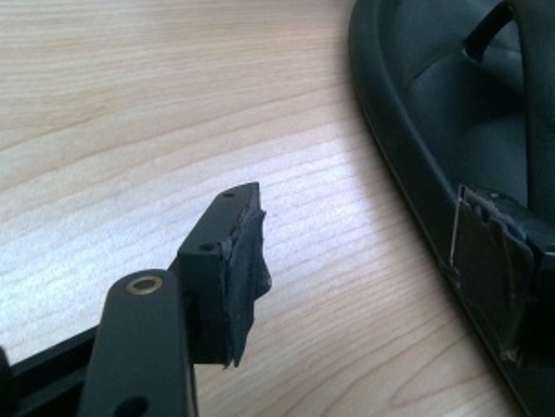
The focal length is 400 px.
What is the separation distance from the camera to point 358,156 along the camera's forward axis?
16.7cm

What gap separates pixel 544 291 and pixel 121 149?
135 millimetres

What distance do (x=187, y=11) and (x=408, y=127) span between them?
0.353ft

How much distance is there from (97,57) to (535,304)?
0.540 feet

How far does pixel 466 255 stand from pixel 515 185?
90mm

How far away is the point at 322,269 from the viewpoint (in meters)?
0.145

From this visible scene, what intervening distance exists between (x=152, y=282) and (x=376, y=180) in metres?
0.115

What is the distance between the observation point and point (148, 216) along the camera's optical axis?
0.139 meters

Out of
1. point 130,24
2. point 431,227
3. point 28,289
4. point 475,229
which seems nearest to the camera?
point 475,229

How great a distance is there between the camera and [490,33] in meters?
0.176

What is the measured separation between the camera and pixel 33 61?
0.499 feet

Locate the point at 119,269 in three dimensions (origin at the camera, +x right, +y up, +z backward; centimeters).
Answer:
(-4.9, -1.9, -13.1)

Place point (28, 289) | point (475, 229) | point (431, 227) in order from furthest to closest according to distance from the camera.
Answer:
point (431, 227) → point (28, 289) → point (475, 229)

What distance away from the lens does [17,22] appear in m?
0.156

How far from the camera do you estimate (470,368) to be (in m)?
0.142

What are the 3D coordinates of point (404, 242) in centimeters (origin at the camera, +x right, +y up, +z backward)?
(5.2, -1.4, -15.6)

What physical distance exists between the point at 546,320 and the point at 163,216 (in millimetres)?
115

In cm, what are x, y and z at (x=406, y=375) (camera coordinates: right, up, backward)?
(4.6, -5.9, -13.6)

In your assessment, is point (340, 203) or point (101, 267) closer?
point (101, 267)

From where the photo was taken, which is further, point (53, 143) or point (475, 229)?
point (53, 143)

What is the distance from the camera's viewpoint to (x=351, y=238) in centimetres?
15.2

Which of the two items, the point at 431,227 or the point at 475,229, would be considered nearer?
the point at 475,229

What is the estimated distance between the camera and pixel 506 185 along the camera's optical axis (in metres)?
0.160
